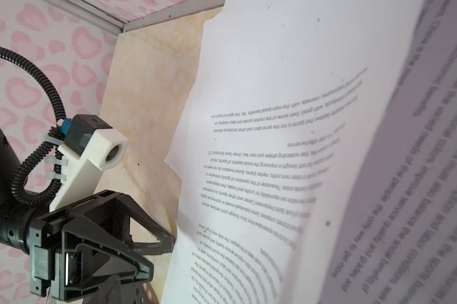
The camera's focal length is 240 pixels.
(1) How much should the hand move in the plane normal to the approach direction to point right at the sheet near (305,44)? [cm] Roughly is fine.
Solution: 7 cm right, then 8 cm up
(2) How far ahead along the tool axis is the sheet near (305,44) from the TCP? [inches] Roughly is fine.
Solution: 4 in
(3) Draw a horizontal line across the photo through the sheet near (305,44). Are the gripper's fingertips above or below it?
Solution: below
